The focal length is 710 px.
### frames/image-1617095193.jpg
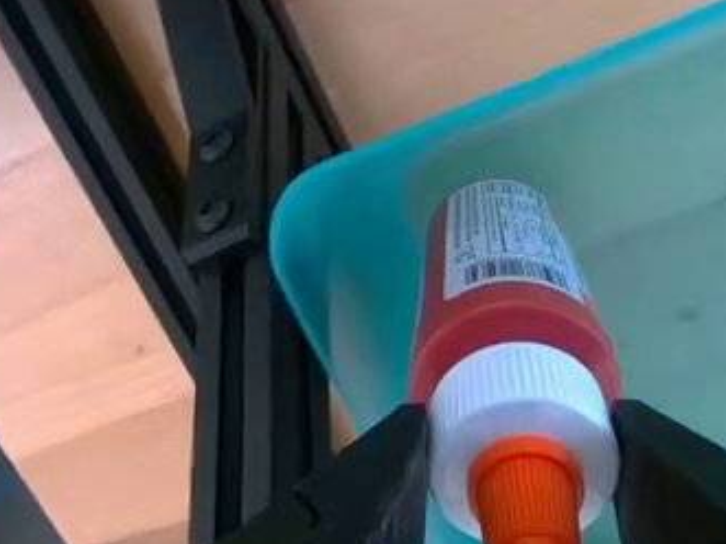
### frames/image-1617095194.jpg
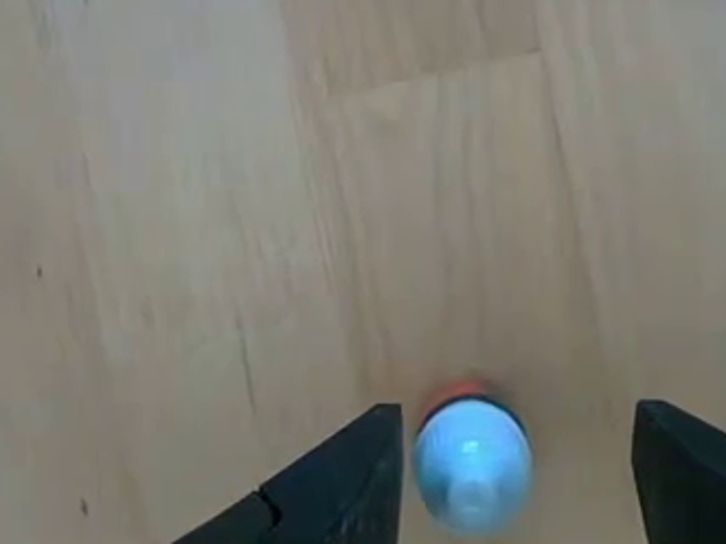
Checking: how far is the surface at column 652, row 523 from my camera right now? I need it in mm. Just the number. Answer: 89
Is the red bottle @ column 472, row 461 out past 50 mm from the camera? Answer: Yes
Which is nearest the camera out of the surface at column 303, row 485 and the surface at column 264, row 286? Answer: surface at column 303, row 485
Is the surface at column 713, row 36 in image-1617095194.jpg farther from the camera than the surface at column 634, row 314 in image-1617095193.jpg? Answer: No
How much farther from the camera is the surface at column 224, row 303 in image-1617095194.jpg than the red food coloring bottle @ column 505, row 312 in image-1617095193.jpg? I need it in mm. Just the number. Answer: 31
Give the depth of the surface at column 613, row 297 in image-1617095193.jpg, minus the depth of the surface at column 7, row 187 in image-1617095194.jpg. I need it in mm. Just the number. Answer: 47
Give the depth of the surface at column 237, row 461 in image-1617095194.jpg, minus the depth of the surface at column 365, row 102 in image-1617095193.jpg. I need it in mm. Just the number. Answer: -59
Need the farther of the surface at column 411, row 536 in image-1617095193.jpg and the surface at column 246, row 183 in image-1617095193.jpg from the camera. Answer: surface at column 246, row 183 in image-1617095193.jpg
